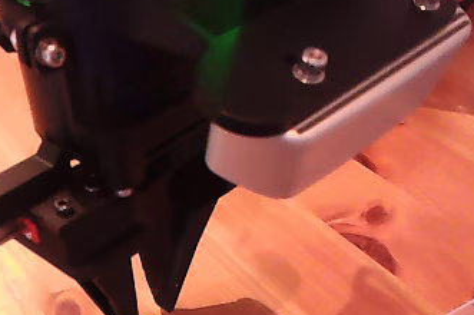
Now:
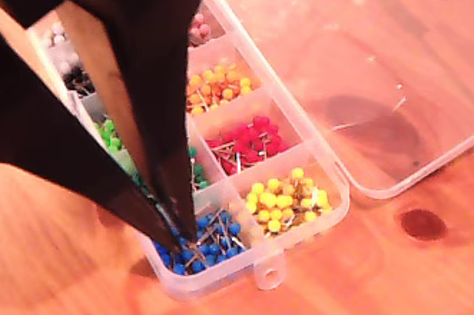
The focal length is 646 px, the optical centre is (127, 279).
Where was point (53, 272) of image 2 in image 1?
out of view
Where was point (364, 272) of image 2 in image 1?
out of view
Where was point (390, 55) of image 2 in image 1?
out of view
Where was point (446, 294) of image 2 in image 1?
out of view
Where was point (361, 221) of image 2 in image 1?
out of view
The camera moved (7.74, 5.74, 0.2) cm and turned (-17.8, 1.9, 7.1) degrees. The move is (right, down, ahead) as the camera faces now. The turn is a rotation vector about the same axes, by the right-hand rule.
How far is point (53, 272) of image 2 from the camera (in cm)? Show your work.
Match in image 1: out of view, so can't triangulate
Estimated depth ≈ 21.7 cm
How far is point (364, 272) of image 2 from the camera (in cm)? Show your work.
Match in image 1: out of view, so can't triangulate
Estimated depth ≈ 20.7 cm
